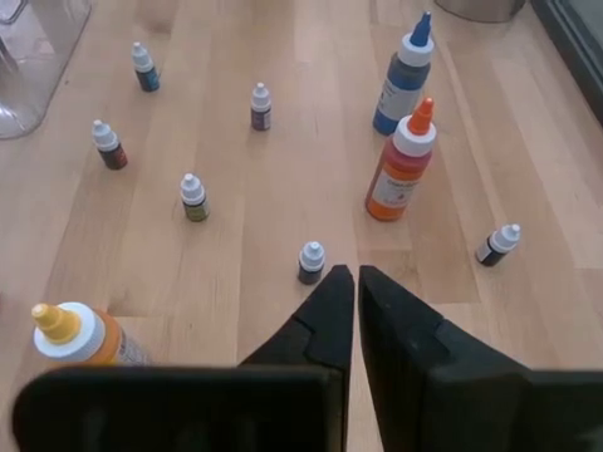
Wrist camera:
**Question:** Does the tiny dark food coloring bottle seen at (503, 240) lie closer than 19 cm to the tips of the claw? True or false?
**Answer:** false

**Question:** Approach-axis distance from fingertips to the small white-capped bottle seen at (192, 190), please. Round it. Use a full sentence.
**Answer:** Looking down the gripper's axis, the fingertips are behind the small white-capped bottle seen at (192, 190) by 20 cm.

**Question:** State whether the small white-capped bottle seen at (192, 190) appears left or right of the gripper. Use a full sentence.
**Answer:** To reach the small white-capped bottle seen at (192, 190), the hand has to go left.

**Question:** From the camera, how far is the small dark bottle seen at (313, 252)? Round it. Use a full sentence.
**Answer:** From where the picture was taken, the small dark bottle seen at (313, 252) is about 28 cm away.

